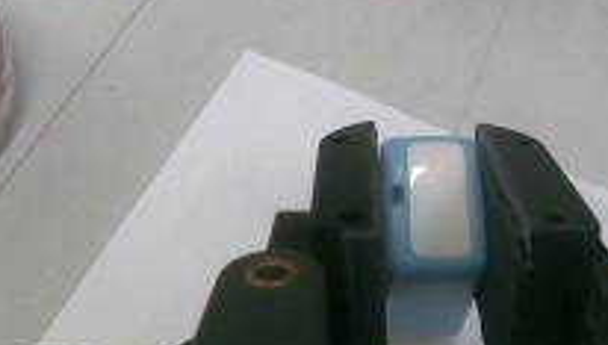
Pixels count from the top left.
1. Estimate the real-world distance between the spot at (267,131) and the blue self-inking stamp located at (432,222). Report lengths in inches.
2.8in
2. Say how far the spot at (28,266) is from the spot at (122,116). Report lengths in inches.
1.7in
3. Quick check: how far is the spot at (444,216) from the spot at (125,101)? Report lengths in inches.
3.8in
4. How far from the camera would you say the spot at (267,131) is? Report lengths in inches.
6.4in
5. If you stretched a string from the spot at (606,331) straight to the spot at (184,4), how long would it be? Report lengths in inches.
5.8in
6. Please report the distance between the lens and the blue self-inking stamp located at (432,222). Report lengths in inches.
3.9in
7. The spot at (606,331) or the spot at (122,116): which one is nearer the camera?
The spot at (606,331)
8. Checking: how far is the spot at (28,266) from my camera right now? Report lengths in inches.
5.7in
